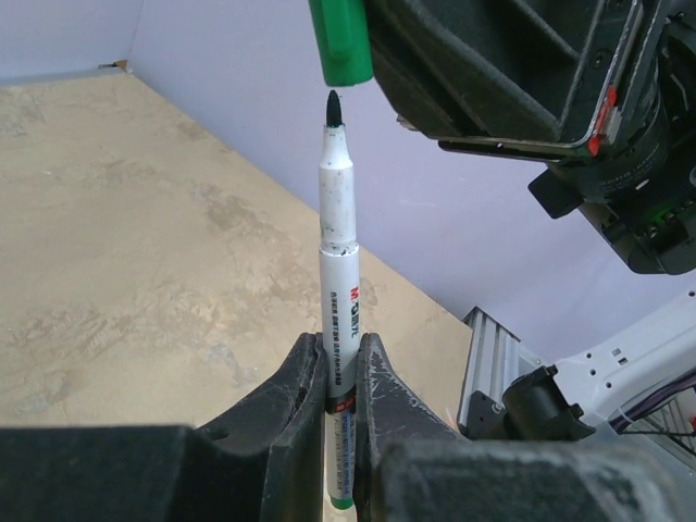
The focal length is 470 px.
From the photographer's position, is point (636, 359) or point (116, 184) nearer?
point (636, 359)

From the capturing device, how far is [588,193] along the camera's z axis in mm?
228

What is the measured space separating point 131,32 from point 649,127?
0.822m

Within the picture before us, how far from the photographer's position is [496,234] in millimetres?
734

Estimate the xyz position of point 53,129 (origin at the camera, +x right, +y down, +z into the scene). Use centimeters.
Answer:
(-35.7, -15.9, 58.4)

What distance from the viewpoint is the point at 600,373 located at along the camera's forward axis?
17.67 inches

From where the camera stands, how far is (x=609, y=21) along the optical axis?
0.128 meters

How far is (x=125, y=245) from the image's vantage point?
515 mm

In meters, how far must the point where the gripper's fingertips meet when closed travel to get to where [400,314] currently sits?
0.552

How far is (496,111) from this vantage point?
124 mm

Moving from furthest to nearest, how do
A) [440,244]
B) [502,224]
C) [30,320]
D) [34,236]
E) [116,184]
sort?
[440,244], [502,224], [116,184], [34,236], [30,320]

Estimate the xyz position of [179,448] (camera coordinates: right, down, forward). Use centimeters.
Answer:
(-1.2, 1.3, 3.3)

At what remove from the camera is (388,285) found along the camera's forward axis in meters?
0.730

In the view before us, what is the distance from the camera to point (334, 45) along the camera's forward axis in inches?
3.67

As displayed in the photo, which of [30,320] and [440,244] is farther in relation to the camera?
[440,244]

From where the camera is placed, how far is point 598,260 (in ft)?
2.297

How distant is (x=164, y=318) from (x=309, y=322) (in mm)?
172

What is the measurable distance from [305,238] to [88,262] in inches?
11.81

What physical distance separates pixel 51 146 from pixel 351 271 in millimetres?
583

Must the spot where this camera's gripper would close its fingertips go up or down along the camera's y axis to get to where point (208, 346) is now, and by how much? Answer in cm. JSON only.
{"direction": "down", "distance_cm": 6.1}

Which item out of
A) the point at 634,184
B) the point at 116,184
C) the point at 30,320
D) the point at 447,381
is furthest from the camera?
the point at 447,381

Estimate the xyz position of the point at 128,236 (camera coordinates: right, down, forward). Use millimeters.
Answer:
(-241, -27, 526)

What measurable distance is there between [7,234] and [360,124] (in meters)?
0.472

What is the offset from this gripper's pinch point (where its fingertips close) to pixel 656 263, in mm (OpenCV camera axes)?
(168, -24, 97)

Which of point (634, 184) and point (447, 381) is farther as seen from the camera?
point (447, 381)

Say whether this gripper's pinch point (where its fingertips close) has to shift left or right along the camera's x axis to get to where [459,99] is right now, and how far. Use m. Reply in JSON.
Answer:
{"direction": "right", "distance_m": 0.030}

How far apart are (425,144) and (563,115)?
59.4 cm
